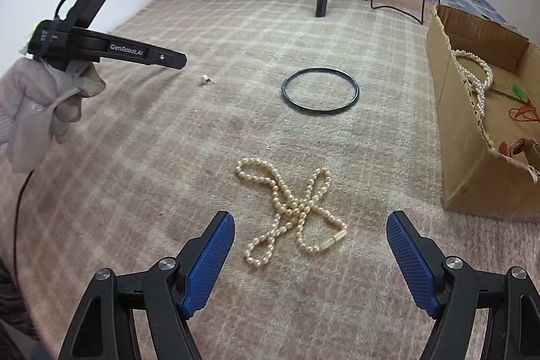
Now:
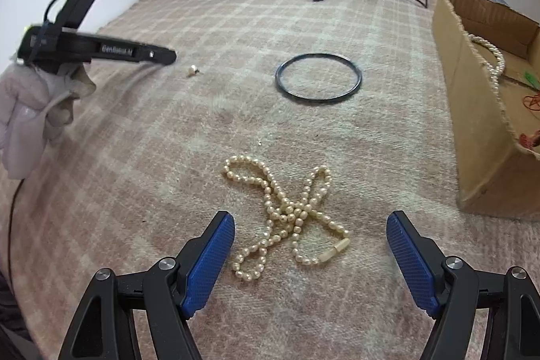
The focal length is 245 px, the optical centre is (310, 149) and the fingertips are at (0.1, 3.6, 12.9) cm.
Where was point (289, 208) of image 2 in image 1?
[294, 204]
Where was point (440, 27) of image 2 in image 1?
[432, 45]
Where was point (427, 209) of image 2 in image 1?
[414, 207]
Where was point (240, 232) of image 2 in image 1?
[250, 224]
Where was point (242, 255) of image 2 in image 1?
[252, 243]
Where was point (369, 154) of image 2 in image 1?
[364, 159]
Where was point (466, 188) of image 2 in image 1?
[449, 189]
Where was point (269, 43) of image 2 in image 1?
[275, 57]
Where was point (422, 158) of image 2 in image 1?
[411, 163]
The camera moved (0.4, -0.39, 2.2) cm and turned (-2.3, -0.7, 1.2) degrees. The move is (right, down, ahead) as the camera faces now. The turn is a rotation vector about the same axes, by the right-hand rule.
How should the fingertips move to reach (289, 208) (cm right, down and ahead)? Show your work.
Match in image 1: (294, 204)
Lens distortion: too large to triangulate
Estimated depth ≈ 12.8 cm
Right of the camera ≈ -1.2 cm
Down from the camera ≈ 3.2 cm
Offset = (right, down, depth) − fingertips = (-1.2, 3.2, 12.8) − (0.1, 3.6, 12.9) = (-1.3, -0.4, -0.1) cm
Between the fingers? yes
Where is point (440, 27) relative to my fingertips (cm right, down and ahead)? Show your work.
Match in image 1: (432, 45)
Lens distortion: too large to triangulate
Estimated depth ≈ 20.3 cm
Right of the camera ≈ 13.3 cm
Down from the camera ≈ -12.4 cm
Offset = (right, down, depth) − fingertips = (13.3, -12.4, 20.3) − (0.1, 3.6, 12.9) = (13.2, -16.0, 7.4) cm
Between the fingers? no
